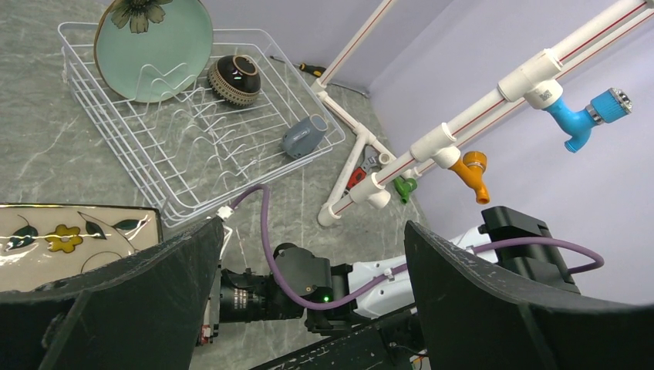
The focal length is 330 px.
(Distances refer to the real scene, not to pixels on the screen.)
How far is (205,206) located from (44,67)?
327 mm

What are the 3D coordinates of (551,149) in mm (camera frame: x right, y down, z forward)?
(521, -86, 761)

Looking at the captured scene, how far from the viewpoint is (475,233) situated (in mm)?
369

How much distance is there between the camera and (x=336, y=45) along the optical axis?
3.120 feet

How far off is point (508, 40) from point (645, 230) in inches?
20.45

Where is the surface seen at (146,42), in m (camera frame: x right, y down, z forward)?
(-0.279, -0.226, 0.514)

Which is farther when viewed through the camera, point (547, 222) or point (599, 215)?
point (547, 222)

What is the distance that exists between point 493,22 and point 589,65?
0.259m

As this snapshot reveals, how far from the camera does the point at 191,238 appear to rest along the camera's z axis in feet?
0.380

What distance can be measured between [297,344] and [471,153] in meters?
0.424

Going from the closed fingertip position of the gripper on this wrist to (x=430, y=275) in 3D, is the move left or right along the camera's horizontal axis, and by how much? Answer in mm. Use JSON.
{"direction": "right", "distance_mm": 41}

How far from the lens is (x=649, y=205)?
25.26 inches

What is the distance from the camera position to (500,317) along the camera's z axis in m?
0.067

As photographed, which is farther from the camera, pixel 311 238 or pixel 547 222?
pixel 547 222

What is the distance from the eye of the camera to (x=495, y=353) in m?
0.069

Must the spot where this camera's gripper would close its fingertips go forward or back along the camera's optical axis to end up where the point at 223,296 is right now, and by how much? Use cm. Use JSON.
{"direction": "forward", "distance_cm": 23.7}

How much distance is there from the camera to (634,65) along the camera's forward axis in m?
0.662

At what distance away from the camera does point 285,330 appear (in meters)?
0.527

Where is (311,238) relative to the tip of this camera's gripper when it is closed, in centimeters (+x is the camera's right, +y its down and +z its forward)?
(-2.3, 8.4, 51.0)

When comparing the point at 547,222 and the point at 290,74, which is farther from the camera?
the point at 290,74

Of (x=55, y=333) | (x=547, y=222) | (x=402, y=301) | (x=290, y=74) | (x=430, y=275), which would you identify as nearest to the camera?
(x=55, y=333)

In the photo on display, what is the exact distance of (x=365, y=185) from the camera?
58.7 cm

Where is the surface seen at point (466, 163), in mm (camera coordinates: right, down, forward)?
(234, -39, 550)

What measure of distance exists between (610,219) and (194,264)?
2.797 feet

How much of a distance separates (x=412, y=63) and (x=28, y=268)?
101.5 cm

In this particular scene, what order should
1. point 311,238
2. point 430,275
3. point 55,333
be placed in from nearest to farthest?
point 55,333
point 430,275
point 311,238

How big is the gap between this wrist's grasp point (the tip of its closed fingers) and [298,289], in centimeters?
23.1
